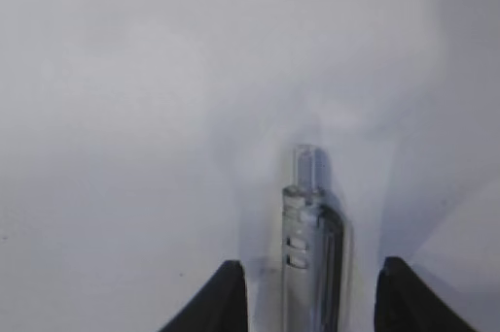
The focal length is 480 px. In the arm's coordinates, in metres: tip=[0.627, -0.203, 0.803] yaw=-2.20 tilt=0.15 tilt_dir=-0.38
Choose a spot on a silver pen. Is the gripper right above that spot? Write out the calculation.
Silver pen: at (312, 224)
Where the gripper would land: (308, 272)
Error right in the picture ≈ 0.001 m
Error up in the picture ≈ 0.013 m
Picture right, in the arm's axes = (cos(yaw), sin(yaw)) = (cos(-2.20), sin(-2.20)) = (-0.589, -0.808)
Picture up, in the arm's axes = (-sin(yaw), cos(yaw)) = (0.808, -0.589)
Move = error right × picture right + error up × picture up = 0.001 × (-0.589, -0.808) + 0.013 × (0.808, -0.589) = (0.010, -0.008) m
Target = tip + move = (0.627, -0.203) + (0.010, -0.008) = (0.637, -0.211) m
Length of the move = √(0.010² + (-0.008)²) = 0.013 m
Lined up (within 0.02 m)? 0.013 < 0.02, so yes
